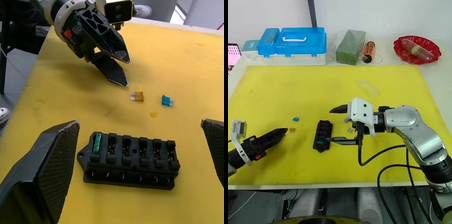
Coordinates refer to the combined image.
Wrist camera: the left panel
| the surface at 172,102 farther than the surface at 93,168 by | 106 millimetres. |
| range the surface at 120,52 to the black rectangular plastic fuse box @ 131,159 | 128 millimetres. |
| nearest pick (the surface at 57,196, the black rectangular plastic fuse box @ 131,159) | The surface at 57,196. |
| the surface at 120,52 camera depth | 222 millimetres. |
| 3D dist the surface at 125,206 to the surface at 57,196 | 122 millimetres. |
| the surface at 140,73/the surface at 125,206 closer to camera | The surface at 125,206. |
